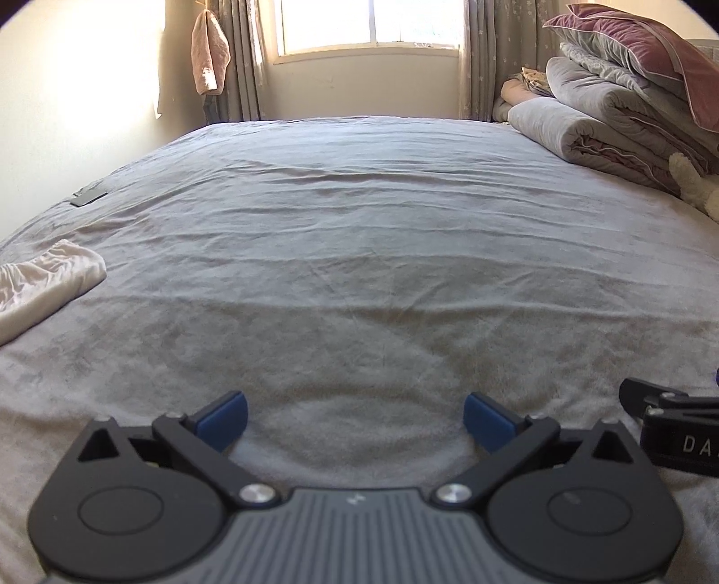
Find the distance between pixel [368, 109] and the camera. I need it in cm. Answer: 212.4 cm
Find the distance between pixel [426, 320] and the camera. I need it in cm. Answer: 18.8 cm
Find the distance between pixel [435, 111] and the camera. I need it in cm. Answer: 206.0 cm
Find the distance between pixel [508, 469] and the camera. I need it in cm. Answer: 6.6 cm
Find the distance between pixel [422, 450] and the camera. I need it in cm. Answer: 12.2 cm
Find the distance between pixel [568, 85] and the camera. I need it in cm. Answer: 66.8 cm
